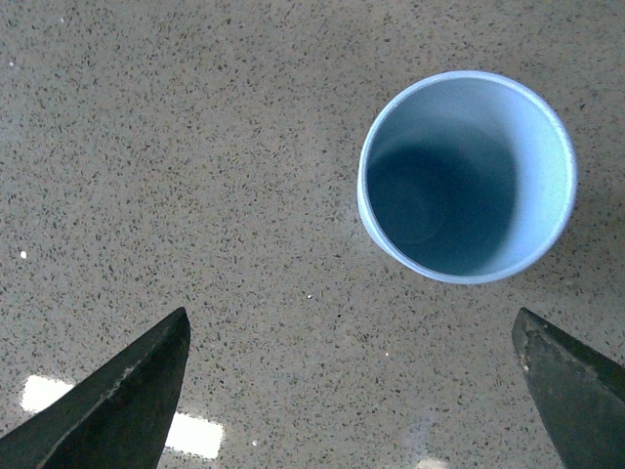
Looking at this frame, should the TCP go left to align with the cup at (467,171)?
No.
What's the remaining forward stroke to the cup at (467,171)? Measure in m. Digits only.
0.123
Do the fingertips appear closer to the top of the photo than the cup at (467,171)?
No.
